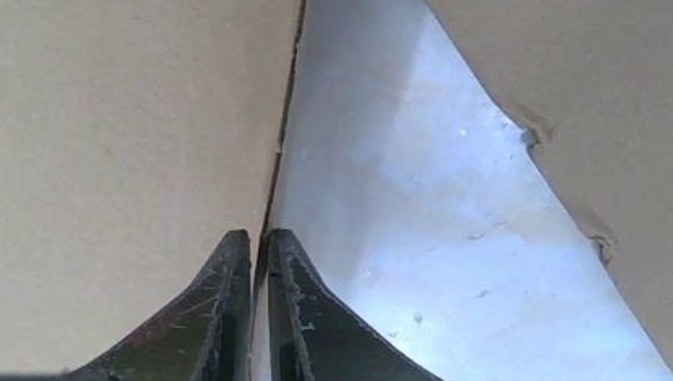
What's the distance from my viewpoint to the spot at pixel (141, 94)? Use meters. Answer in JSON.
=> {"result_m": 0.168}
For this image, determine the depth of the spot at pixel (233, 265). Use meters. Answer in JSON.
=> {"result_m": 0.117}
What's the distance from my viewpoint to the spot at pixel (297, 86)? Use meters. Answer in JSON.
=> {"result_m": 0.161}
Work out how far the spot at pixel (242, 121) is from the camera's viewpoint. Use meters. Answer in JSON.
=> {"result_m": 0.167}
